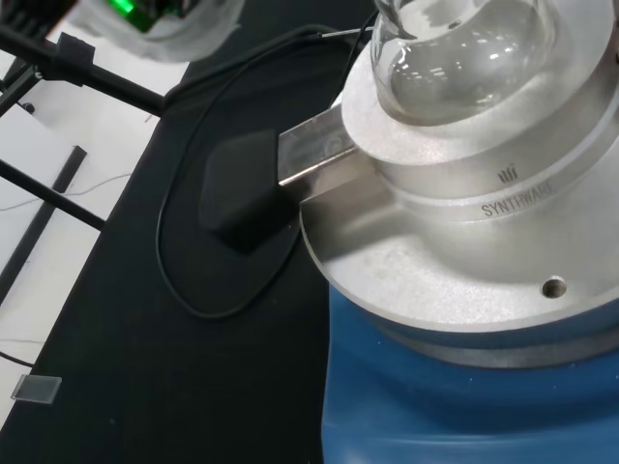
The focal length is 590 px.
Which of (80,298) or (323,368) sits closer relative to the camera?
(323,368)

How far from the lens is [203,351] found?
0.340 m

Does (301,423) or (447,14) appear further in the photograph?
(301,423)

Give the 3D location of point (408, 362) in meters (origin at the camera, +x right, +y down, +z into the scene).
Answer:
(0.032, 0.043, 0.195)

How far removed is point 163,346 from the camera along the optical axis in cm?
36.2

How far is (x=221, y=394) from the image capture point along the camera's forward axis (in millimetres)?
315

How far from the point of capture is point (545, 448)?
0.154m

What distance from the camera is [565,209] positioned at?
156 millimetres

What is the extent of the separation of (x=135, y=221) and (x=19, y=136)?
7.320 feet

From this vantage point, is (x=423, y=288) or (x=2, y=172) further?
(x=2, y=172)

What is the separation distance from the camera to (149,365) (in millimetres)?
359

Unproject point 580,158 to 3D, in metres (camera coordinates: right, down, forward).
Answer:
(0.069, -0.019, 0.154)

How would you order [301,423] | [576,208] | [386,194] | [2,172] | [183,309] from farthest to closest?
[2,172] > [183,309] > [301,423] > [386,194] > [576,208]

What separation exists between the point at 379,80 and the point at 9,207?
7.927 feet

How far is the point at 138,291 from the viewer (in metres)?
0.407

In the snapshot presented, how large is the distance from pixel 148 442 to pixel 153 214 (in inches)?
7.21

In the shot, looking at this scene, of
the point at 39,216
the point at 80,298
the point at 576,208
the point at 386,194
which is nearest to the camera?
the point at 576,208

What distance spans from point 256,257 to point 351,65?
0.155 metres

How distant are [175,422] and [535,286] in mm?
235

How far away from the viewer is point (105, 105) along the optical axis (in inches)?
102.34

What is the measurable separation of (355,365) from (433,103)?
9.4 cm

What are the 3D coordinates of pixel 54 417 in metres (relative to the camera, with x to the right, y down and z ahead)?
(-0.166, 0.119, 0.384)

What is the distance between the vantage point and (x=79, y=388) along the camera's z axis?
1.263 ft
